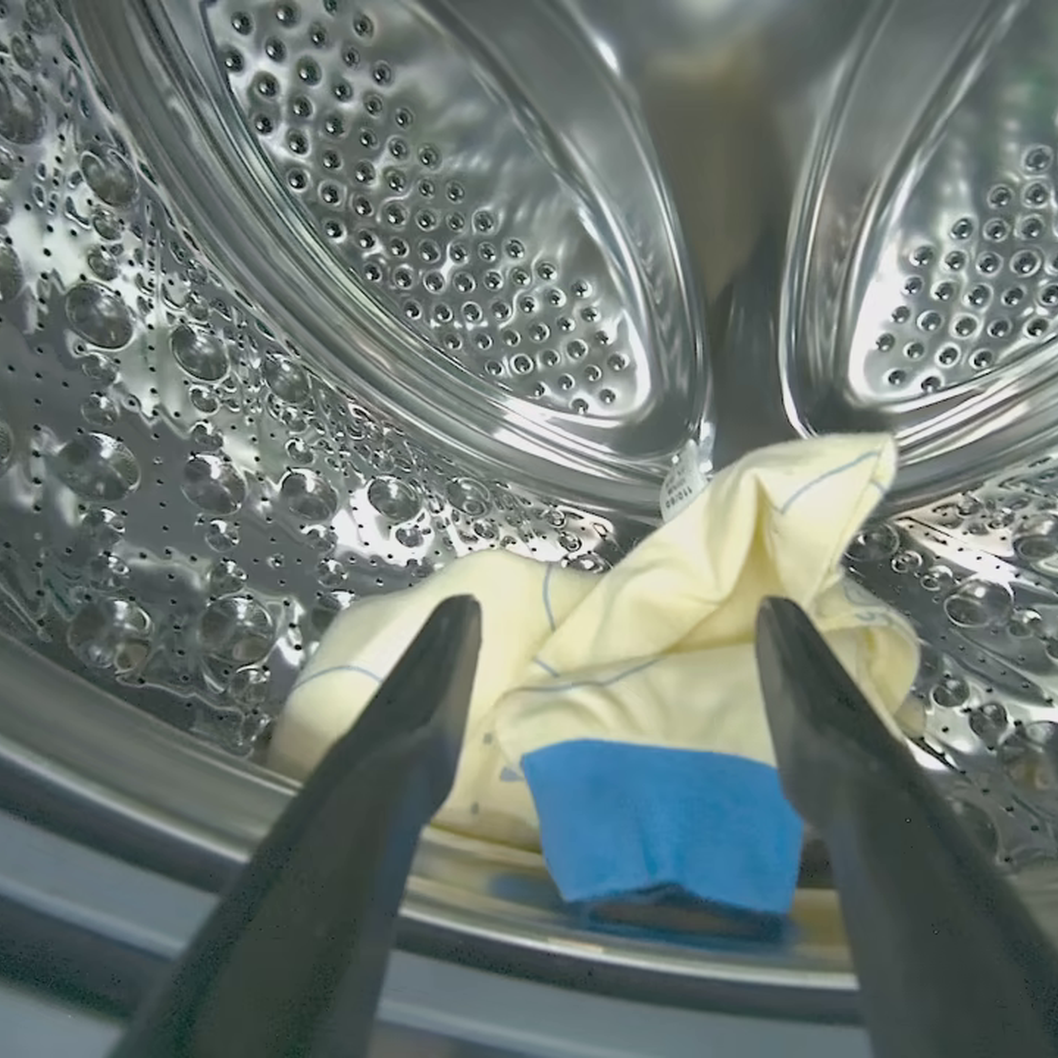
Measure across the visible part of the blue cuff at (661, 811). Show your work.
True span ≈ 3.0 cm
Edge pixels: (656, 897), (665, 748)
Span in pixels = √((665 - 656)² + (897 - 748)²) = 149 px
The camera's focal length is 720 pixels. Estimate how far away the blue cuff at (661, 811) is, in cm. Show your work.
Distance = focal length · true span / span in pixels = 720 · 3.0 / 149 = 14.5 cm
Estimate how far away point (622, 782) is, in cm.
15.6
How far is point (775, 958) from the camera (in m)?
0.140
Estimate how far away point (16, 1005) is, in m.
0.110
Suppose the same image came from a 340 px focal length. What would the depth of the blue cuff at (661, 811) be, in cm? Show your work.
Distance = focal length · true span / span in pixels = 340 · 3.0 / 149 = 6.8 cm
